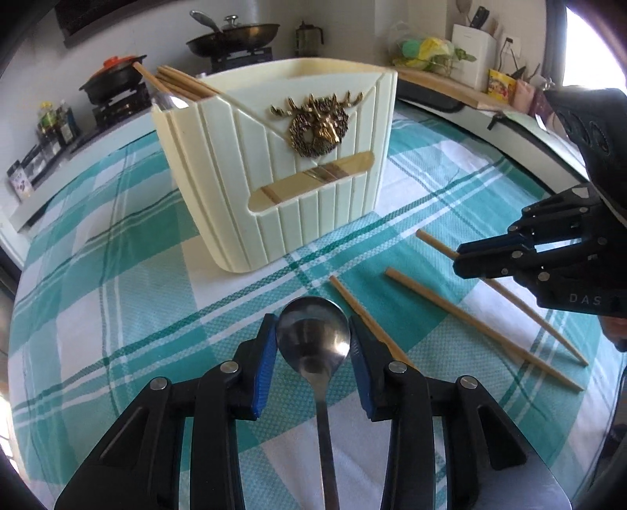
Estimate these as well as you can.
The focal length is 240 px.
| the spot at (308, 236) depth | 18 centimetres |
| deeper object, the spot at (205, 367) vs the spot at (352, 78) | the spot at (205, 367) |
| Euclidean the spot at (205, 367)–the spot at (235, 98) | 15 centimetres |
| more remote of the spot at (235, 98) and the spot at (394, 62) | the spot at (394, 62) |
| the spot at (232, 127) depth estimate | 10 centimetres |
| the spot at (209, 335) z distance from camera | 15 centimetres |
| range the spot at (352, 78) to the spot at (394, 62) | 83 centimetres |
